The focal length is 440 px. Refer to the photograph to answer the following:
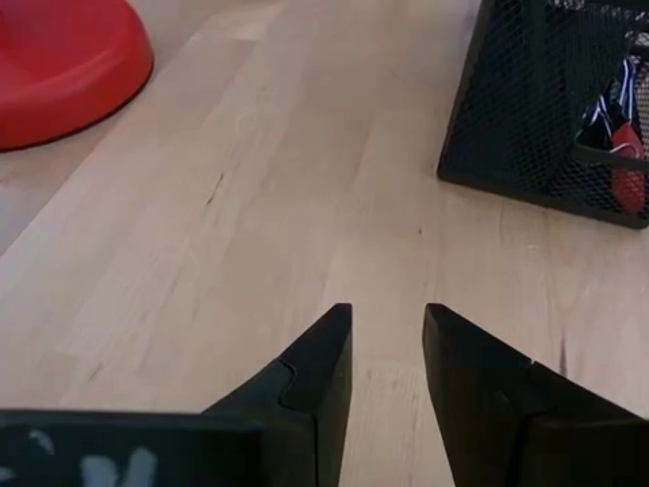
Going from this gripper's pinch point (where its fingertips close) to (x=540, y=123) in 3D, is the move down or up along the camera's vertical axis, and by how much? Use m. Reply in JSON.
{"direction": "up", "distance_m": 0.075}

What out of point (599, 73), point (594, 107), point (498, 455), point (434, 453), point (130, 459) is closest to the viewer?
point (130, 459)

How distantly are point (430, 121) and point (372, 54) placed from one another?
8.0 cm

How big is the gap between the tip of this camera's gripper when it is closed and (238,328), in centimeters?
8.2

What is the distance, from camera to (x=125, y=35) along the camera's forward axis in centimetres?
26.3

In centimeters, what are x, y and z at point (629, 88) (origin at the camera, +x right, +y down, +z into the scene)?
(16.6, -8.4, 23.2)

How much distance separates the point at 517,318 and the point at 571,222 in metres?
0.069

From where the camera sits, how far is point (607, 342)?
0.175 m

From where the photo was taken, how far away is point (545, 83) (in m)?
0.186

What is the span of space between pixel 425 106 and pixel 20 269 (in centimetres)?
23.1

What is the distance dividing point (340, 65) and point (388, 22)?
0.245 ft

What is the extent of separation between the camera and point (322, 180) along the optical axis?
0.228 meters

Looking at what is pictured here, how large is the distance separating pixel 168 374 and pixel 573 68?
0.205m

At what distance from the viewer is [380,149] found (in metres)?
0.245

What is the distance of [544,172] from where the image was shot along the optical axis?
0.691 ft

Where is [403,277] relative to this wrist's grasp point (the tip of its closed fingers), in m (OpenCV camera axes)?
(0.022, -0.005, 0.083)

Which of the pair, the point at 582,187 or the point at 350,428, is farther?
the point at 582,187

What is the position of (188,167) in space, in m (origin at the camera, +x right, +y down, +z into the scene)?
(-0.071, -0.040, 0.232)

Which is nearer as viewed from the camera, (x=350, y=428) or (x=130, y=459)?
(x=130, y=459)

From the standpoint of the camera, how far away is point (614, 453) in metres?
0.040

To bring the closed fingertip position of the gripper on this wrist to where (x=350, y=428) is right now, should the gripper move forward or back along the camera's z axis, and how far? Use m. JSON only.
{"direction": "forward", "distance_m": 0.043}

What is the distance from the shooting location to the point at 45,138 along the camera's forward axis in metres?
0.238

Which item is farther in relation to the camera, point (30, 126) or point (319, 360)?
point (30, 126)

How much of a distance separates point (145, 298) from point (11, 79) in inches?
5.73

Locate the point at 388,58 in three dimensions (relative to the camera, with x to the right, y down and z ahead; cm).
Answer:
(4.5, -12.8, 30.4)

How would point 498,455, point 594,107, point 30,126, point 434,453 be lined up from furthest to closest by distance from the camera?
point 30,126 > point 594,107 > point 434,453 > point 498,455

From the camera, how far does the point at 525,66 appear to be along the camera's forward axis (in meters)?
0.185
